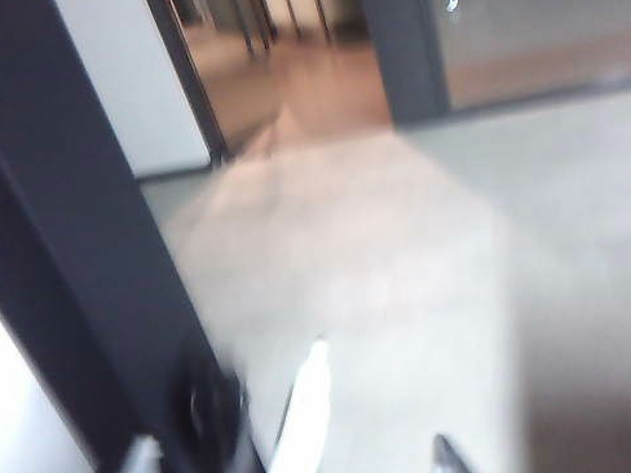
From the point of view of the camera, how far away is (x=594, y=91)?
2642 millimetres

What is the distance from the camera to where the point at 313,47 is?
3.358m

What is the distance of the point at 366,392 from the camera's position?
144.5cm

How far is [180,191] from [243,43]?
3.494ft

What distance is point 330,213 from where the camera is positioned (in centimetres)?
229.0

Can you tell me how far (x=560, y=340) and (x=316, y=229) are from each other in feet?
3.338

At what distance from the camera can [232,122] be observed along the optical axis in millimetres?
3284

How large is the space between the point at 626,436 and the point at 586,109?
1.853 m

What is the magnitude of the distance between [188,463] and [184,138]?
2.691m

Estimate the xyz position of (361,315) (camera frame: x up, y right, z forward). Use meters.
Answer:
(-0.229, 0.132, 1.693)

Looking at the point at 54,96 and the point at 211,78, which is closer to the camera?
the point at 54,96

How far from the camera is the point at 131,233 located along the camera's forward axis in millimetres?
142

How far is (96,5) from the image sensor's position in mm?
2468

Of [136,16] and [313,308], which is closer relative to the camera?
[313,308]

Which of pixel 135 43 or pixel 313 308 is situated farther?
pixel 135 43

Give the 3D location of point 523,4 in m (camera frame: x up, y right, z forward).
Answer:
(1.025, 0.915, 2.519)

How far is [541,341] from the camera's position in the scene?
1.444 meters

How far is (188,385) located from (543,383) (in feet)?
4.402

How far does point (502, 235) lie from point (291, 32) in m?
1.991

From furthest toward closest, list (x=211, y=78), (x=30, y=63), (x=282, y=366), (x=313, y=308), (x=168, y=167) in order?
1. (x=211, y=78)
2. (x=168, y=167)
3. (x=313, y=308)
4. (x=282, y=366)
5. (x=30, y=63)

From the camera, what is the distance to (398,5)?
8.307 feet

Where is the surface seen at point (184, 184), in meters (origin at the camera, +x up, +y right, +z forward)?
(0.255, -0.634, 2.889)

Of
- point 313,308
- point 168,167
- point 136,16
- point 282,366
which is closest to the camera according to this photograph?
point 282,366
